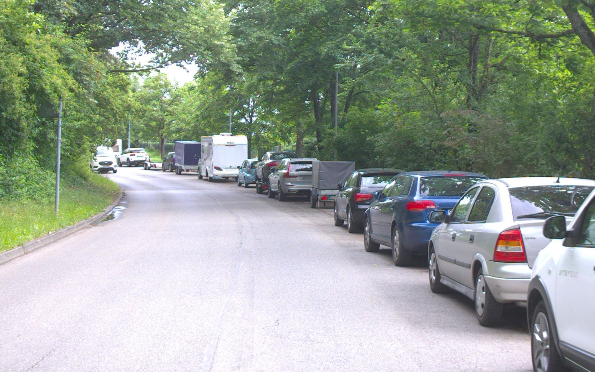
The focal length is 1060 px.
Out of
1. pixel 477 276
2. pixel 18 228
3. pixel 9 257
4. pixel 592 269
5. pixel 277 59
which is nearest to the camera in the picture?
pixel 592 269

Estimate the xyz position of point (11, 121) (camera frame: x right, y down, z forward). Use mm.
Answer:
(-6061, -1284, 22651)

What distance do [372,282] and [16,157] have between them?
13691 mm

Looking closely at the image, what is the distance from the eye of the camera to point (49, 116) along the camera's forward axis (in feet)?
82.8

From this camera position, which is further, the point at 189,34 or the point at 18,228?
the point at 189,34

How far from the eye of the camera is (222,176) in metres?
64.2

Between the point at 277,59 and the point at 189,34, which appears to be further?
the point at 277,59

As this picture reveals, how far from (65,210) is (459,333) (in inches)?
642

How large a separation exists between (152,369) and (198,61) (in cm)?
3713

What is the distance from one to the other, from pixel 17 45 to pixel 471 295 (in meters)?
12.6

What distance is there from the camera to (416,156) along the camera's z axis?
31167 mm

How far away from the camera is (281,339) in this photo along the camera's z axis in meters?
9.40

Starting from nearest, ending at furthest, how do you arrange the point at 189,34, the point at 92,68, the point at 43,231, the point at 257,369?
the point at 257,369
the point at 43,231
the point at 92,68
the point at 189,34

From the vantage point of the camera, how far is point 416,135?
30.9 metres

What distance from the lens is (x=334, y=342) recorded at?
9.42m

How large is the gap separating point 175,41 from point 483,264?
3227 centimetres

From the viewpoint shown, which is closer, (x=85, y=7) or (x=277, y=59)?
(x=85, y=7)

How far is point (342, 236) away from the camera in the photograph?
22.6 metres

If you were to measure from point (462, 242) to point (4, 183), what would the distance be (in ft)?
45.2

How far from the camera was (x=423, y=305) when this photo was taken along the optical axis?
1187 cm

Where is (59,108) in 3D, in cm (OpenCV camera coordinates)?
(-557, -172, 2504)

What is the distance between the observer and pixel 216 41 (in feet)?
126

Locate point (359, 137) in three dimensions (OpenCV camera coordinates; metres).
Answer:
(2.43, -1.71, 40.59)
